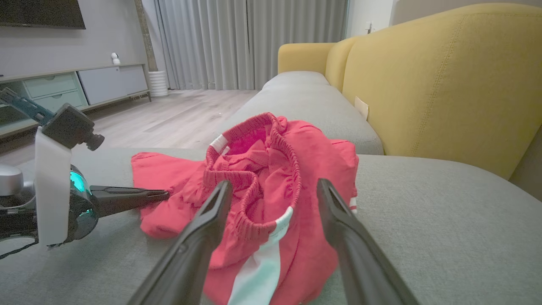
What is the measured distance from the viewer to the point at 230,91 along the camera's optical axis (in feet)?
11.548

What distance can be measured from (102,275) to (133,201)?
0.079 metres

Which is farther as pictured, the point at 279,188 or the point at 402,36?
the point at 402,36

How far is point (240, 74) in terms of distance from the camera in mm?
3646

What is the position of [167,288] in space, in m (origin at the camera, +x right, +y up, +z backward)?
(-0.029, -0.033, -0.056)

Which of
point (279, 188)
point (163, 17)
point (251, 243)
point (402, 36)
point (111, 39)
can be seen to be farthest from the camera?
point (163, 17)

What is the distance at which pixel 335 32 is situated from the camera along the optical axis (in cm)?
317.8

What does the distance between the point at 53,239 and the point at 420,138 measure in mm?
687

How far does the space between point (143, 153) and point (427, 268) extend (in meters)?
0.482

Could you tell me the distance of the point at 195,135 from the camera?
65.48 inches

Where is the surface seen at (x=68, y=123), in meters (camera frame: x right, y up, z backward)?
(-0.179, 0.040, -0.177)

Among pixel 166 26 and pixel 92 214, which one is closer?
pixel 92 214

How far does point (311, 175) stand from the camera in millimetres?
187

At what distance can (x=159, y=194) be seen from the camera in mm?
264

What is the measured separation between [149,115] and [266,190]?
2534 mm

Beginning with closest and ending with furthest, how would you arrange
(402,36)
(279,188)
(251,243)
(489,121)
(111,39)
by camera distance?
(251,243) → (279,188) → (489,121) → (402,36) → (111,39)

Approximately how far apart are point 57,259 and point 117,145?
1589 millimetres

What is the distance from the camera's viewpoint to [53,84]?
168.3 centimetres

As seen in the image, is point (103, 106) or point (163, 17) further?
point (163, 17)

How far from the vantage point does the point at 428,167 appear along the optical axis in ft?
1.275

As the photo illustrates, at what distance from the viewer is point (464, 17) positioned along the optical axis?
42.1cm

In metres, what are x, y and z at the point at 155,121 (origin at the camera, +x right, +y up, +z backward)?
(-1.141, 0.475, -2.043)

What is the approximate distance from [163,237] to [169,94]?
12.319 ft
